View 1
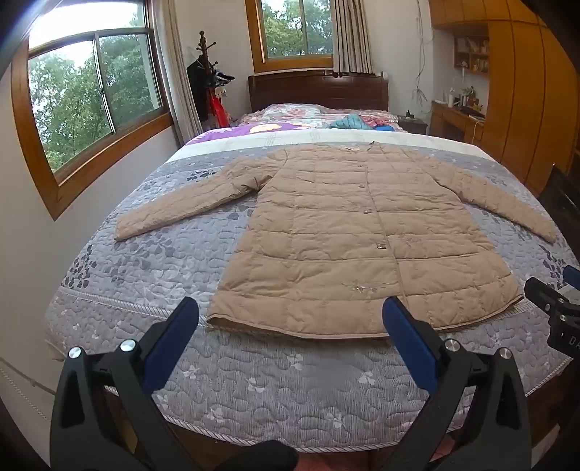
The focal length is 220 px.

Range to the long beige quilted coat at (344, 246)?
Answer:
The long beige quilted coat at (344, 246) sits about 33.5 centimetres away.
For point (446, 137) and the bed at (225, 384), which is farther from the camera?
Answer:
Point (446, 137) sits farther back.
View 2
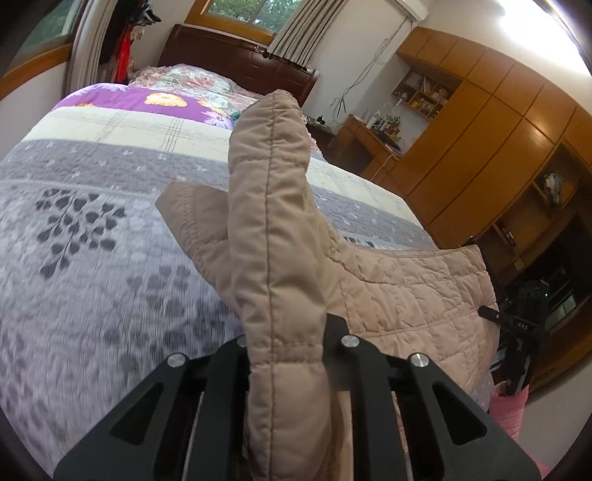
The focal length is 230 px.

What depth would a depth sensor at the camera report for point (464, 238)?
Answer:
That's 142.6 centimetres.
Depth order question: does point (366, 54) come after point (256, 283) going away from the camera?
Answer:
yep
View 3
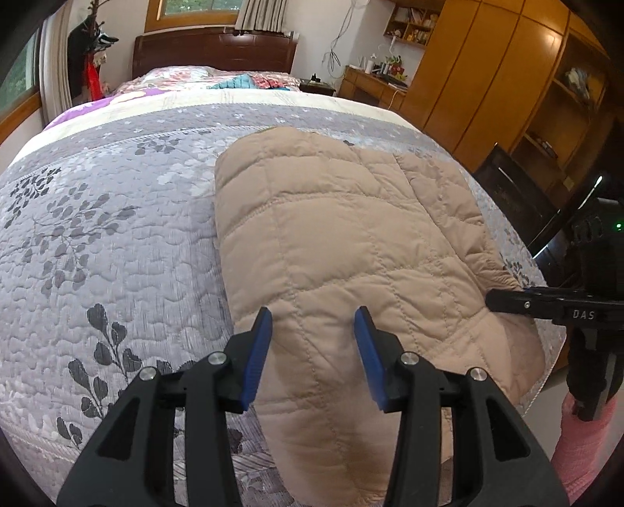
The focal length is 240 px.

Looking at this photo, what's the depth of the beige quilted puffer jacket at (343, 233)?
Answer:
It's about 15.4 centimetres away.
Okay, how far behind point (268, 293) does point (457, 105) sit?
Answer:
Close to 113.3 centimetres.
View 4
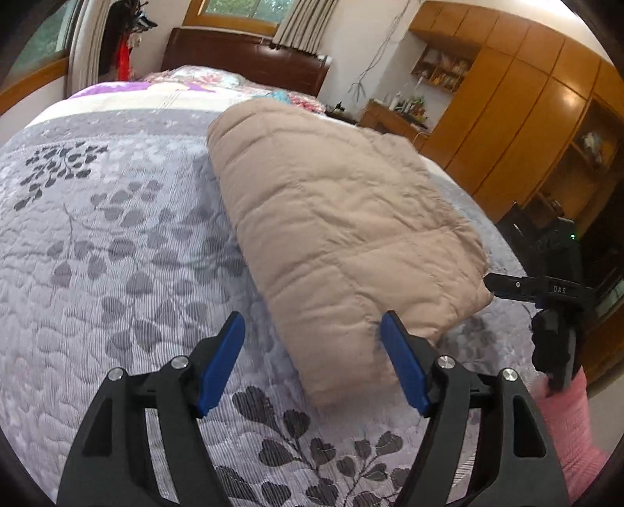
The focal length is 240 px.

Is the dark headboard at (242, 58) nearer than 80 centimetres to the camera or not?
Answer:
nope
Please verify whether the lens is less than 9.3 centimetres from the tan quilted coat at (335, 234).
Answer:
nope
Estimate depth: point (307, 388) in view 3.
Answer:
About 11.1 centimetres from the camera.
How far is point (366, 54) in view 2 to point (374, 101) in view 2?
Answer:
Roughly 73.9 centimetres.
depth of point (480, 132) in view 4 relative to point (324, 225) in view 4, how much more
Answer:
123.7 centimetres, approximately.
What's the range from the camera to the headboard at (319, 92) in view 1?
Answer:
Its depth is about 238.3 centimetres.
